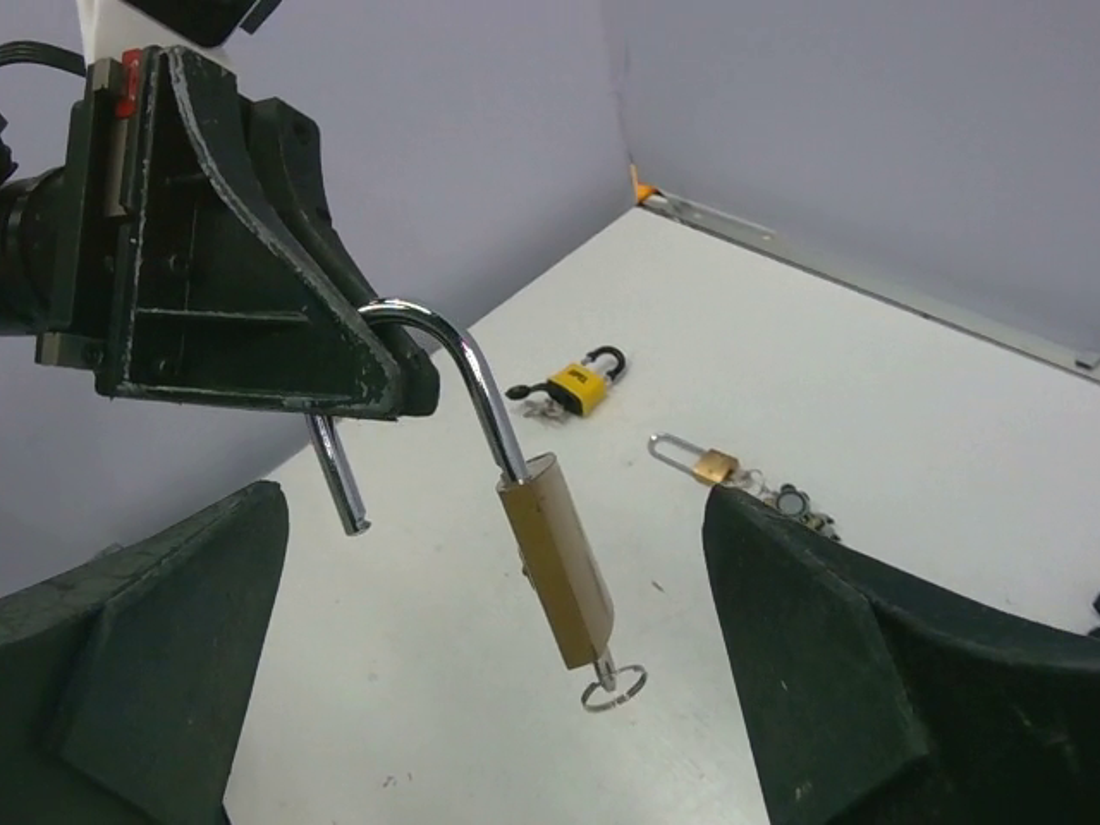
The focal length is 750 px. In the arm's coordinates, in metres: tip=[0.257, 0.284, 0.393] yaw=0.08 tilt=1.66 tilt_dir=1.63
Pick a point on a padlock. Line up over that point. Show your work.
Padlock: pixel (561, 568)
Where the gripper would land: (583, 676)
Gap right in the picture ≈ 0.001 m
Gap up in the picture ≈ 0.020 m
Picture right, in the arm's axes = (cos(yaw), sin(yaw)) = (cos(0.08), sin(0.08)) = (0.997, 0.080)
Picture up, in the arm's axes = (-sin(yaw), cos(yaw)) = (-0.080, 0.997)
Move = gap right × picture right + gap up × picture up = 0.001 × (0.997, 0.080) + 0.020 × (-0.080, 0.997) = (-0.001, 0.020) m
Target = tip + move = (0.257, 0.284) + (-0.001, 0.020) = (0.256, 0.304) m
Length of the move = √((-0.001)² + 0.020²) = 0.02002 m
Lined up to begin with (within 0.02 m)? 0.02002 ≥ 0.02, so no
